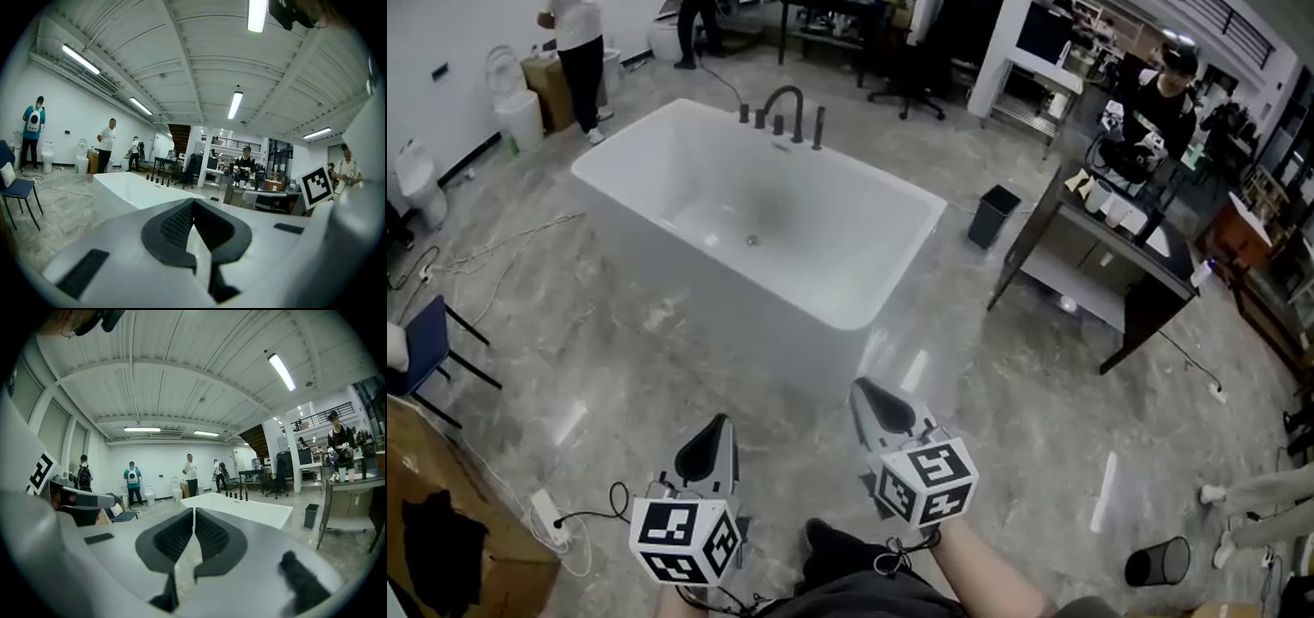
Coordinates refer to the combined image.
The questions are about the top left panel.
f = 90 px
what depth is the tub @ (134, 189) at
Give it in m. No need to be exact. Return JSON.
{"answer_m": 1.4}
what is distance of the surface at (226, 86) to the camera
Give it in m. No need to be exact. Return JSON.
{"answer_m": 1.9}
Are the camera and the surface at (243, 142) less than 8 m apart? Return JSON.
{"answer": true}
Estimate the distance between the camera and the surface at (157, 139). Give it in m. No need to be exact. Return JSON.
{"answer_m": 5.8}
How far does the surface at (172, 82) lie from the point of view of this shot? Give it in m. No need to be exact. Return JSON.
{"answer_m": 2.0}
